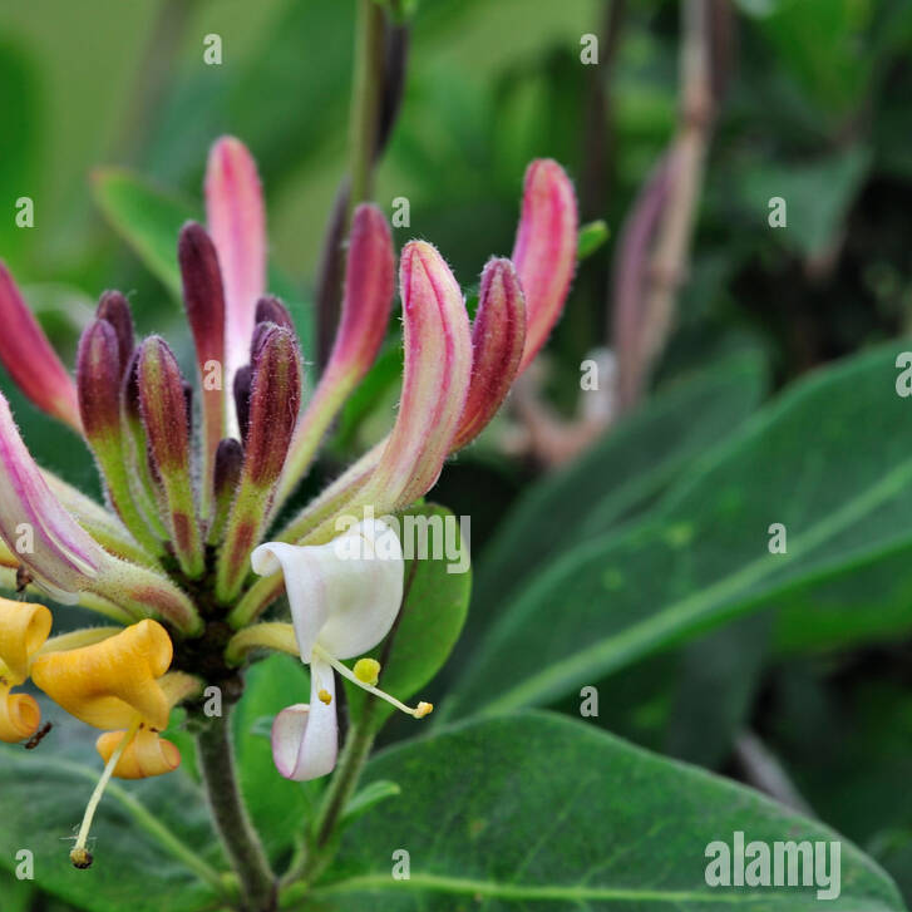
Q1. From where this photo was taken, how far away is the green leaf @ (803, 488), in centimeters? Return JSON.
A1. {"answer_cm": 20.2}

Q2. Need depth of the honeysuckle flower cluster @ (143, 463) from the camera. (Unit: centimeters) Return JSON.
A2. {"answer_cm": 15.6}

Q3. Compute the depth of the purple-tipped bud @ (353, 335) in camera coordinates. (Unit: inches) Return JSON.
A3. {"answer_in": 6.6}

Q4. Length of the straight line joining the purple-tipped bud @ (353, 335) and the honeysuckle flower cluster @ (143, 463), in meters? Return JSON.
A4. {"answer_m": 0.021}

